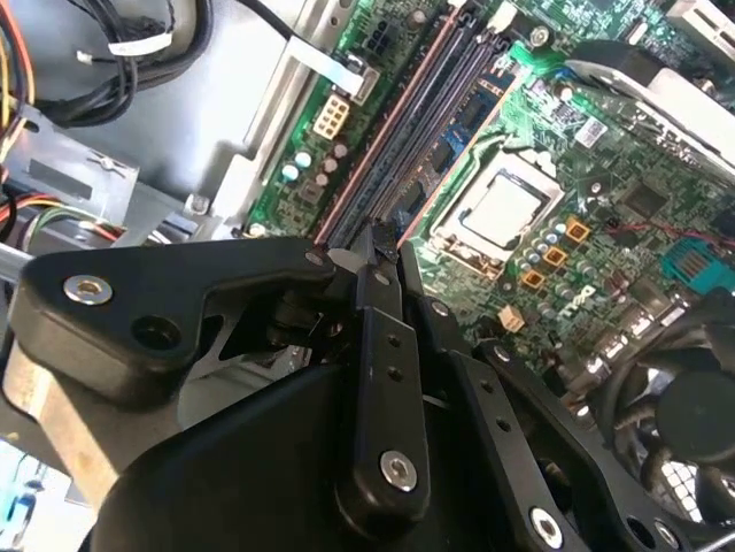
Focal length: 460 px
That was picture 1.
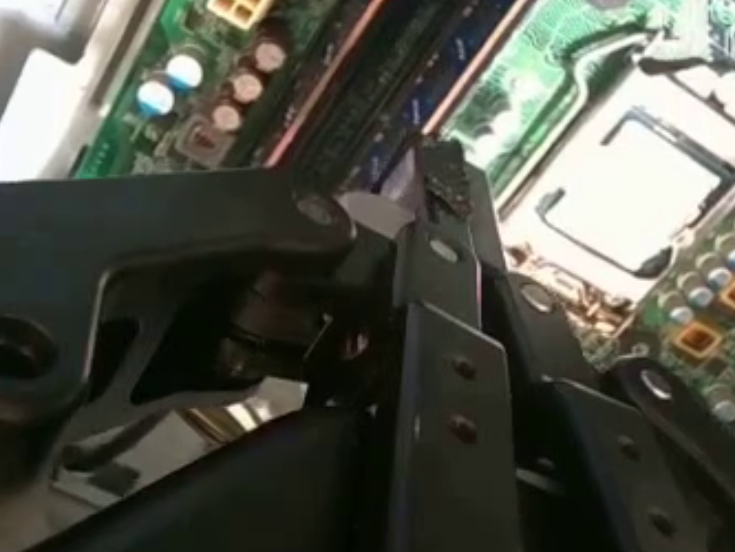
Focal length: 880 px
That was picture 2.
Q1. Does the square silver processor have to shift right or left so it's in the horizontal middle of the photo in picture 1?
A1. Left.

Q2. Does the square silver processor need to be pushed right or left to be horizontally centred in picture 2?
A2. Left.

